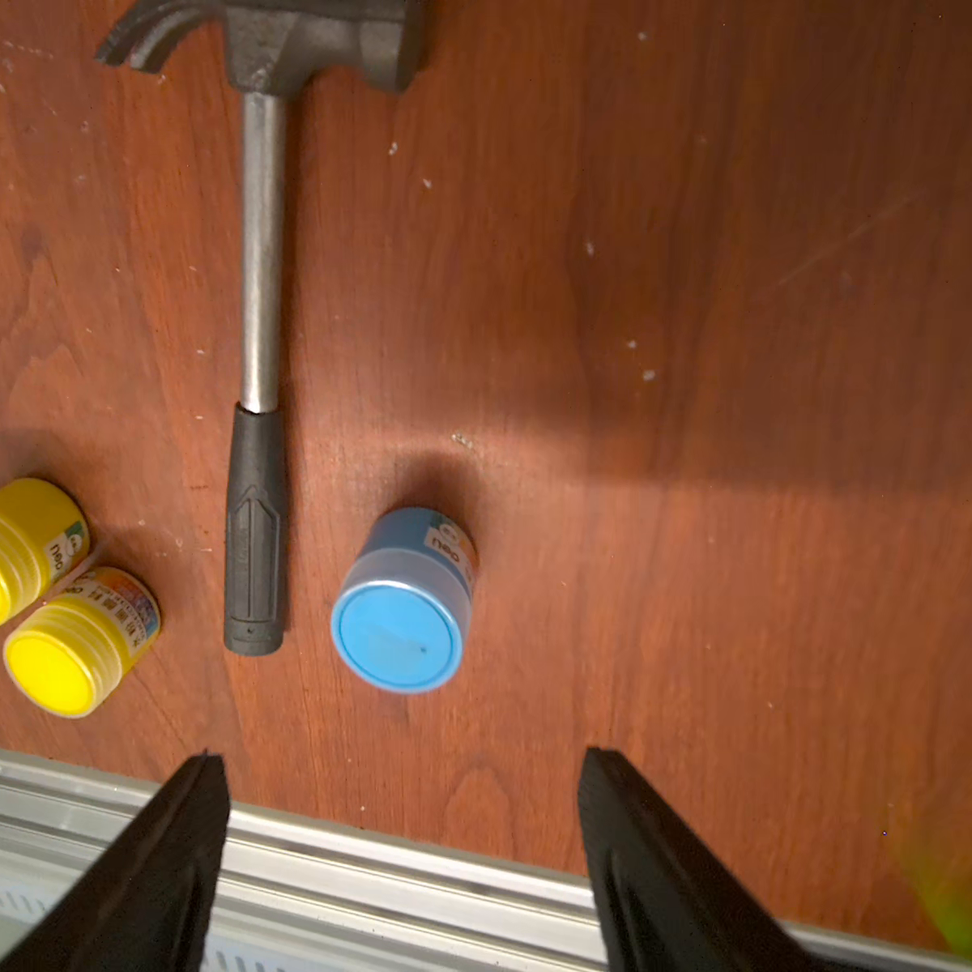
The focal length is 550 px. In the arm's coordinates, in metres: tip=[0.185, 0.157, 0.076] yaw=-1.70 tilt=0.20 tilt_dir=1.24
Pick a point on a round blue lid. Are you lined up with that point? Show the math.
Round blue lid: pixel (393, 629)
Where the gripper would land: (440, 643)
Gap right in the image ≈ -0.011 m
Gap up in the image ≈ 0.002 m
Image right, in the arm's axes = (cos(yaw), sin(yaw)) = (cos(-1.70), sin(-1.70)) = (-0.129, -0.992)
Image up, in the arm's axes = (-sin(yaw), cos(yaw)) = (0.992, -0.129)
Move = gap right * image right + gap up * image up = -0.011 * (-0.129, -0.992) + 0.002 * (0.992, -0.129) = (0.003, 0.011) m
Target = tip + move = (0.185, 0.157) + (0.003, 0.011) = (0.188, 0.168) m
Length of the move = sqrt(0.003^2 + 0.011^2) = 0.011 m
Lined up (within 0.02 m)? 0.011 < 0.02, so yes
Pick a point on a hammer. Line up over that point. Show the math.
Hammer: pixel (290, 38)
Where the gripper would land: (440, 643)
Gap right in the image ≈ -0.034 m
Gap up in the image ≈ 0.113 m
Image right, in the arm's axes = (cos(yaw), sin(yaw)) = (cos(-1.70), sin(-1.70)) = (-0.129, -0.992)
Image up, in the arm's axes = (-sin(yaw), cos(yaw)) = (0.992, -0.129)
Move = gap right * image right + gap up * image up = -0.034 * (-0.129, -0.992) + 0.113 * (0.992, -0.129) = (0.116, 0.019) m
Target = tip + move = (0.185, 0.157) + (0.116, 0.019) = (0.301, 0.176) m
Length of the move = sqrt(0.116^2 + 0.019^2) = 0.118 m
Lined up before moving (within 0.02 m)? 0.118 >= 0.02, so no
